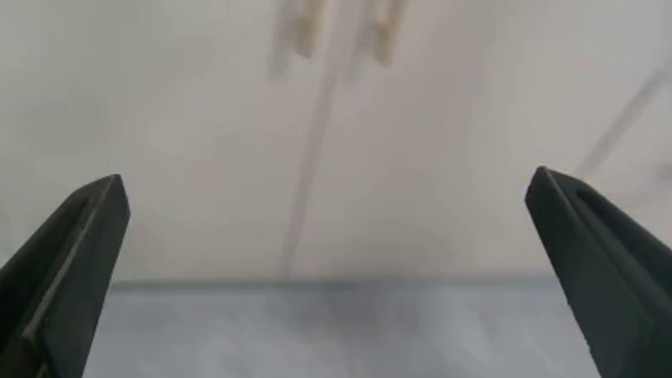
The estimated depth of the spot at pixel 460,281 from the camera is 110 cm.
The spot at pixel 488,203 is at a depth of 85 cm.
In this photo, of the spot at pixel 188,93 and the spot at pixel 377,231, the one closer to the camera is the spot at pixel 188,93.
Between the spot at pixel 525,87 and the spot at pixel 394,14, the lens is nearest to the spot at pixel 394,14.
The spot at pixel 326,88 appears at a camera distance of 63 cm.
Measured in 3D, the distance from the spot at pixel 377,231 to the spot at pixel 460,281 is 33 cm.
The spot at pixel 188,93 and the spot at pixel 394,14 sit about 24 cm from each other.
